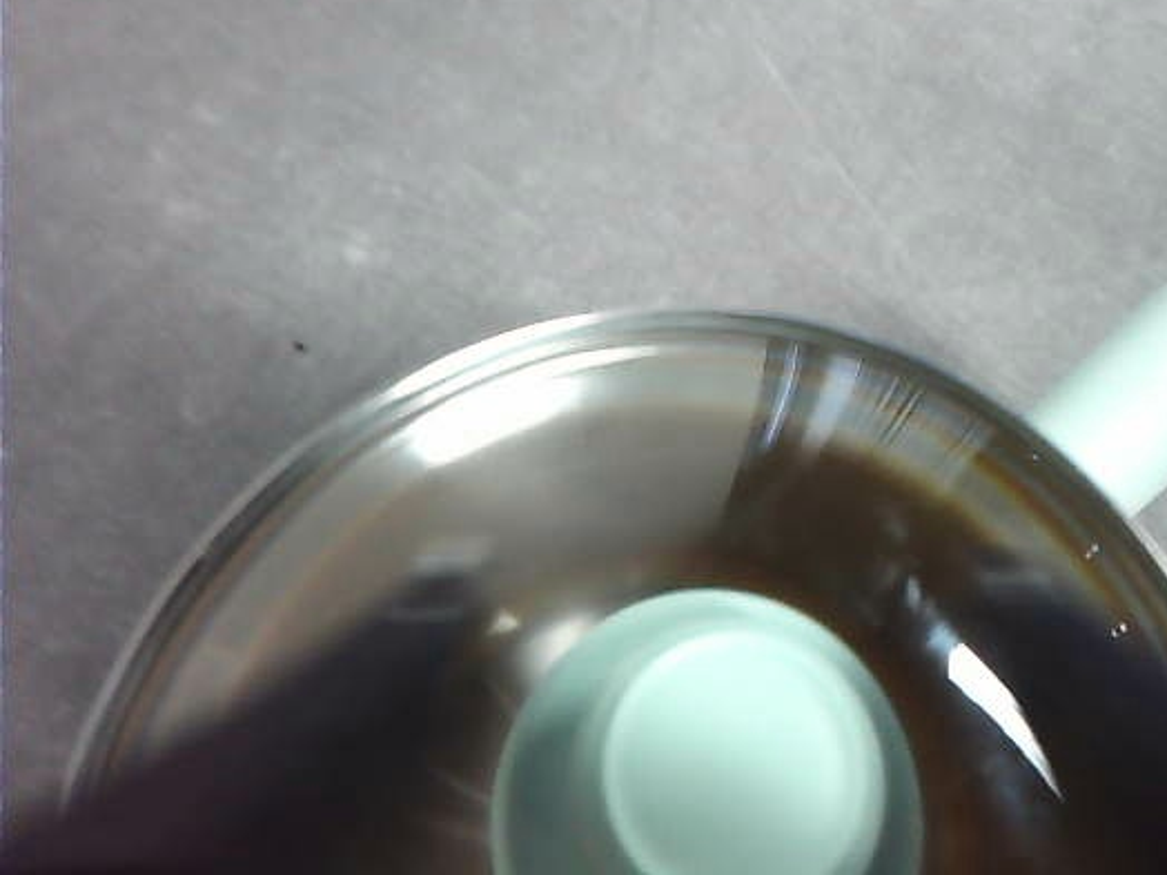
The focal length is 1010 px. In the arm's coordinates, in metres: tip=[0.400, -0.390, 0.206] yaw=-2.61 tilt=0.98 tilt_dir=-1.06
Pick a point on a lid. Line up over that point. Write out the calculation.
Lid: pixel (736, 528)
Spot straight below the gripper: (737, 584)
Error right in the image ≈ 0.000 m
Error up in the image ≈ 0.024 m
Image right, in the arm's axes = (cos(yaw), sin(yaw)) = (cos(-2.61), sin(-2.61)) = (-0.862, -0.507)
Image up, in the arm's axes = (-sin(yaw), cos(yaw)) = (0.507, -0.862)
Move = error right × image right + error up × image up = 0.000 × (-0.862, -0.507) + 0.024 × (0.507, -0.862) = (0.012, -0.021) m
New position = tip + move = (0.400, -0.390) + (0.012, -0.021) = (0.412, -0.411) m
Distance to move = √(0.012² + (-0.021)²) = 0.024 m
Already lined up (within 0.02 m)? 0.024 ≥ 0.02, so no
